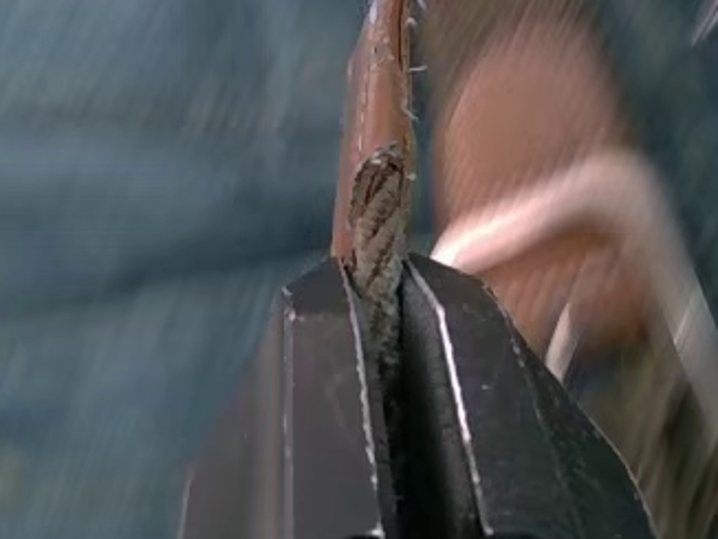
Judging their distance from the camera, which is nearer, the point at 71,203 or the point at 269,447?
the point at 269,447

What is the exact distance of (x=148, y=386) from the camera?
0.18 metres

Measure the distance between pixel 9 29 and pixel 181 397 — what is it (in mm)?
128

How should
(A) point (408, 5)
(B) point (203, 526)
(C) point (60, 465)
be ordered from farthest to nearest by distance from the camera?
(C) point (60, 465)
(A) point (408, 5)
(B) point (203, 526)

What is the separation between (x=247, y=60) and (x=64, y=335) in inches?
3.09

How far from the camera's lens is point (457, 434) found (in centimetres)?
6.7

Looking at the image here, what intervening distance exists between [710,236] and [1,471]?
144 millimetres

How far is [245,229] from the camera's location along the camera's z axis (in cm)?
18.5

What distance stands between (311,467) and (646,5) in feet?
0.47

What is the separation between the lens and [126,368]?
18.0 centimetres

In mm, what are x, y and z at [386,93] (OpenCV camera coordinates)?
(3, -19, 94)

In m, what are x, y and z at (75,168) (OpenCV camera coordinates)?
(-0.068, -0.024, 0.206)

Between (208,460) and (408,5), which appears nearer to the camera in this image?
(208,460)

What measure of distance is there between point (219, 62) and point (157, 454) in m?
0.10

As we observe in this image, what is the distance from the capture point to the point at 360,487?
63mm

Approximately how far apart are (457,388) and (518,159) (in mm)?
84

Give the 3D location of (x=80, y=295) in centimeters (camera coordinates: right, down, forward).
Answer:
(-6.2, 0.6, 19.0)

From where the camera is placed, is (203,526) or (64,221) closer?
(203,526)

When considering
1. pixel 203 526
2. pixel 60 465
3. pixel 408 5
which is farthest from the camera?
pixel 60 465

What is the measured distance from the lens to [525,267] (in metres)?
0.14

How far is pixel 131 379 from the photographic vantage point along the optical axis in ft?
0.59

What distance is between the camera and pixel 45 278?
0.637 ft

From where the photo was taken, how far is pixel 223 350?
0.18 m
